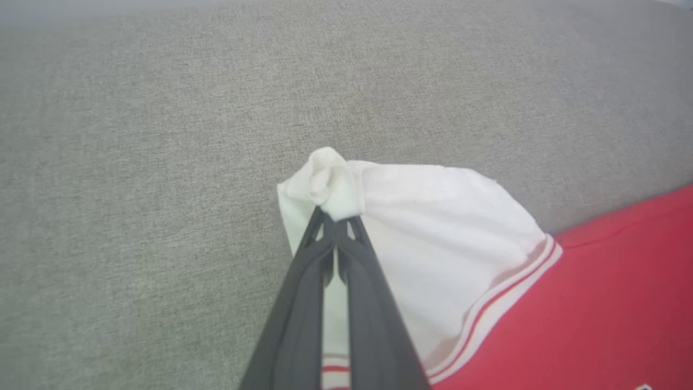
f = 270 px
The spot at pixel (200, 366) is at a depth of 12 centimeters.
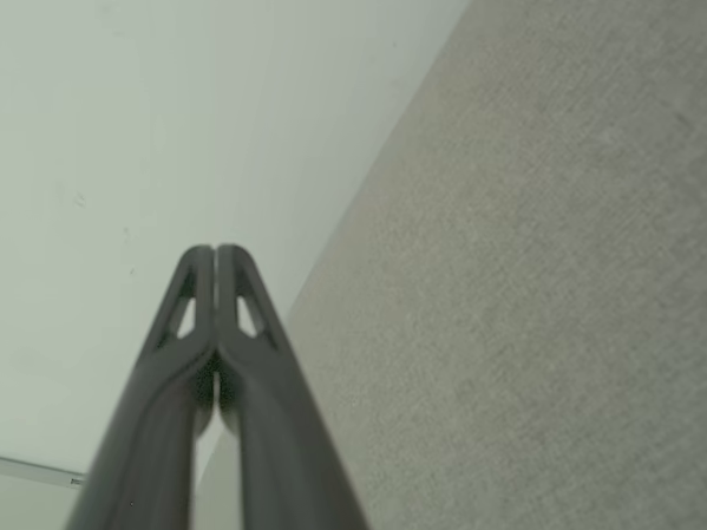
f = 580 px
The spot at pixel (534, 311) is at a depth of 25 centimeters.
